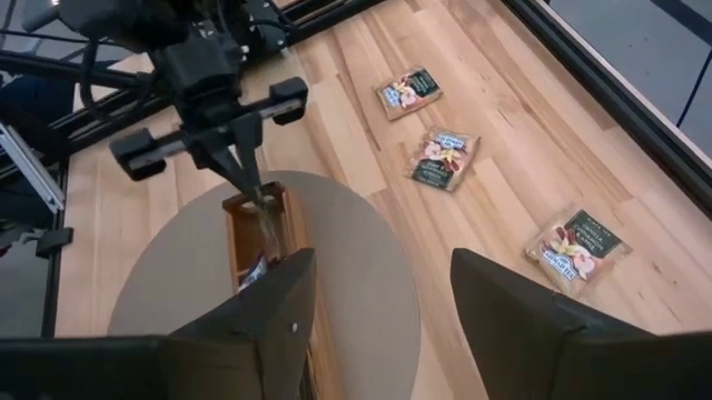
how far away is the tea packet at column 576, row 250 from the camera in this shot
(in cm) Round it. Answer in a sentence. The depth of the tea packet at column 576, row 250 is 34 centimetres.
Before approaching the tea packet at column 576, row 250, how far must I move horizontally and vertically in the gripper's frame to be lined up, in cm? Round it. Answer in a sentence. The sideways and vertical offset from the gripper's axis to the tea packet at column 576, row 250 is 20 centimetres right and 10 centimetres down.
